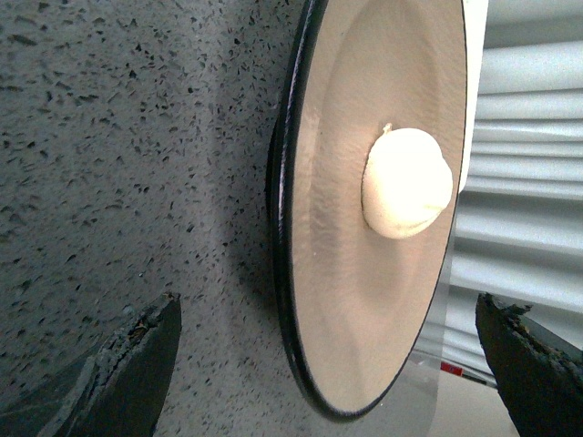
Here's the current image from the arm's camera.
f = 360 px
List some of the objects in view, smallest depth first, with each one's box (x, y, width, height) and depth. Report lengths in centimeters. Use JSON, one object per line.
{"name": "cream round food", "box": [362, 124, 91, 115], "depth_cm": 16.8}
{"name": "beige plate", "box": [271, 0, 195, 418], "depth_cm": 18.8}

